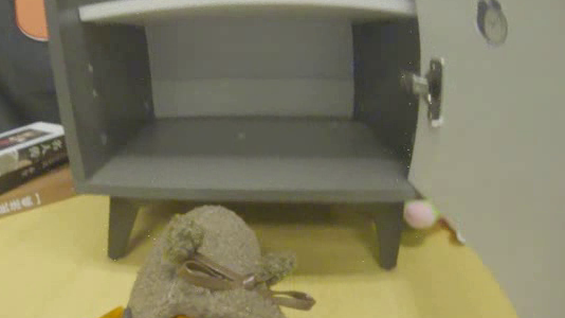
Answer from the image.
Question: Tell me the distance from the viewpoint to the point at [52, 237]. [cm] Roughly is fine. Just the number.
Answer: 40

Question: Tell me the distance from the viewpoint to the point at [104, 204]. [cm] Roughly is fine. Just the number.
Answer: 50

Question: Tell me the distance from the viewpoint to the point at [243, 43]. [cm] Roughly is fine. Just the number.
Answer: 52

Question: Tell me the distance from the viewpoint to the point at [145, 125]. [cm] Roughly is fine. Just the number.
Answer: 50

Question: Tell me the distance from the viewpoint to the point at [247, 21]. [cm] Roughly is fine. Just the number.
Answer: 50

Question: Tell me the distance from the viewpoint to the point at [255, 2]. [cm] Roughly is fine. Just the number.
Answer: 30

